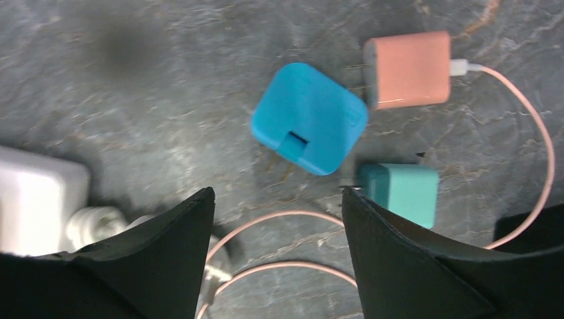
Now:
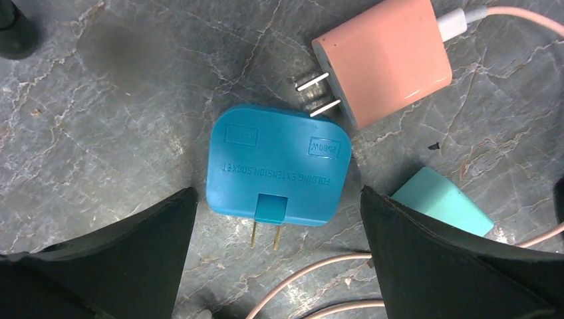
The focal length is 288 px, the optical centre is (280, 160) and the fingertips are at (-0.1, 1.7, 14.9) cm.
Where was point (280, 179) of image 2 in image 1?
[309, 125]
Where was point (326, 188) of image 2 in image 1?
[337, 145]
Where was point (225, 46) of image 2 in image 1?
[308, 25]
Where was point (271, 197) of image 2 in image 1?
[295, 138]
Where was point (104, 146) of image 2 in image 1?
[192, 57]
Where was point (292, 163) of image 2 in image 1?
[322, 117]
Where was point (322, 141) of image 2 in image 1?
[349, 109]
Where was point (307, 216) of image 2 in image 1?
[315, 163]
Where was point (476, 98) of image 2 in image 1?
[459, 130]
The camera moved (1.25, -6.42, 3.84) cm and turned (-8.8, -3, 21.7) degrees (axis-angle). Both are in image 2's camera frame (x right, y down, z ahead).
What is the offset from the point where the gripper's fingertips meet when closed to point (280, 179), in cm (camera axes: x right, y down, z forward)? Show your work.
In image 1: (309, 125)
Lens distortion: small
Corrected for the turn = (309, 125) rotated by (8.8, 3, -21.7) degrees = (301, 68)
Disparity in y = 68 - 179 = -111 px
Pixels from centre = 68 - 160 = -92 px
Depth = (focal length · move down - pixels from centre · move ahead) / disparity = (288 · (-6.42) - (-92) · 3.84) / (-111) = (-1848.96 - (-353.28)) / (-111) = -1495.68 / (-111) = 13.5 cm
Right of the camera = (x - centre x) · depth / focal length = (280 - 280) · 13.5 / 288 = 0.0 cm
Down from the camera = (y - centre y) · depth / focal length = (179 - 160) · 13.5 / 288 = 0.9 cm
From the fingertips = (right, down, depth) - fingertips = (0.0, 0.9, 13.5) - (-0.1, 1.7, 14.9) = (0.1, -0.8, -1.4) cm
Between the fingers? maybe
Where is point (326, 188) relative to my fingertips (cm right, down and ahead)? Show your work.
In image 1: (337, 145)
Lens distortion: small
Corrected for the turn = (337, 145) rotated by (8.8, 3, -21.7) degrees = (336, 77)
Disparity in y = 77 - 188 = -111 px
Pixels from centre = 77 - 160 = -83 px
Depth = (focal length · move down - pixels from centre · move ahead) / disparity = (288 · (-6.42) - (-83) · 3.84) / (-111) = (-1848.96 - (-318.72)) / (-111) = -1530.24 / (-111) = 13.8 cm
Right of the camera = (x - centre x) · depth / focal length = (326 - 280) · 13.8 / 288 = 2.2 cm
Down from the camera = (y - centre y) · depth / focal length = (188 - 160) · 13.8 / 288 = 1.3 cm
From the fingertips = (right, down, depth) - fingertips = (2.2, 1.3, 13.8) - (-0.1, 1.7, 14.9) = (2.3, -0.4, -1.1) cm
Between the fingers? maybe
